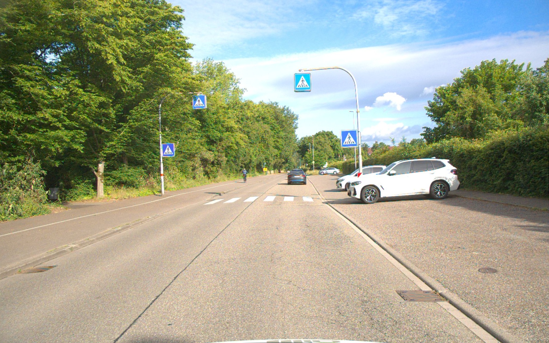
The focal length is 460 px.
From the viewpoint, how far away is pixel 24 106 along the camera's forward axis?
60.0 feet

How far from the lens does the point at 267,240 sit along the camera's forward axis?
34.4 feet

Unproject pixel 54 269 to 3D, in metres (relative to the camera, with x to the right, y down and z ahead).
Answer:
(-4.19, 1.80, 8.60)

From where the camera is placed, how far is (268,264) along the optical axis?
7.88 m

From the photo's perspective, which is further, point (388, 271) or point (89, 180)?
point (89, 180)

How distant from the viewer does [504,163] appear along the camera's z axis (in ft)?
62.2

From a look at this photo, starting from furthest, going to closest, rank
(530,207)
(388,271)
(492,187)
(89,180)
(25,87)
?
1. (89,180)
2. (492,187)
3. (25,87)
4. (530,207)
5. (388,271)

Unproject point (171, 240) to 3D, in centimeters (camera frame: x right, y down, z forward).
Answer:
(-257, 164, 1101)

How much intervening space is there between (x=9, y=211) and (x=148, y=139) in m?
19.1

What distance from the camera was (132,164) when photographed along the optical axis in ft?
113

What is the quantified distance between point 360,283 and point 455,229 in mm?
5485

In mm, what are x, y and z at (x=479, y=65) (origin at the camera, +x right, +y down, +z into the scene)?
(17870, -8797, 41038)

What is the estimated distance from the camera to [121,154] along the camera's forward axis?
29699 mm

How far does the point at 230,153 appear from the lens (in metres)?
68.5

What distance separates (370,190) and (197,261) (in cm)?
1238

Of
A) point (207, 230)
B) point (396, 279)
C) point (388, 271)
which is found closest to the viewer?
point (396, 279)

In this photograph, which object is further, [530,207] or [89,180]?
[89,180]

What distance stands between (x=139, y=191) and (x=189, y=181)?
15.2 metres

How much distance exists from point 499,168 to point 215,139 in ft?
131

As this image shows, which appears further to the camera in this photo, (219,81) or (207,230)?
(219,81)

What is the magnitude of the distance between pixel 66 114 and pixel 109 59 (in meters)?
2.94

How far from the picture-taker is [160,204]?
24.5m

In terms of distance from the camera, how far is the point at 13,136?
56.1 feet
